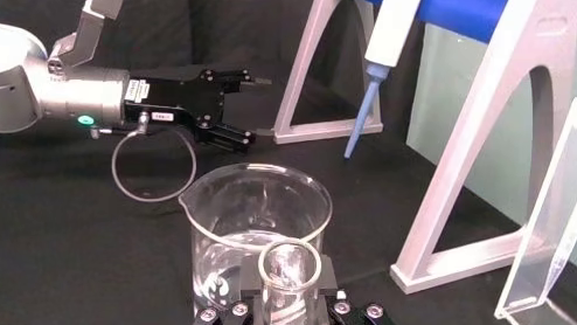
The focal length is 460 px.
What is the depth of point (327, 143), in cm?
63.2
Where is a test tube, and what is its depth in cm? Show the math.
Pixel: (290, 264)
Opposite edges: (263, 301), (315, 301)
Span in pixels = 315 - 263 = 52 px
Real span ≈ 1.6 cm
Depth = focal length · real span / span in pixels = 460 · 1.6 / 52 = 14.2 cm
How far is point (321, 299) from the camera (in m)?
0.14
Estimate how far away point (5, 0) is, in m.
0.77
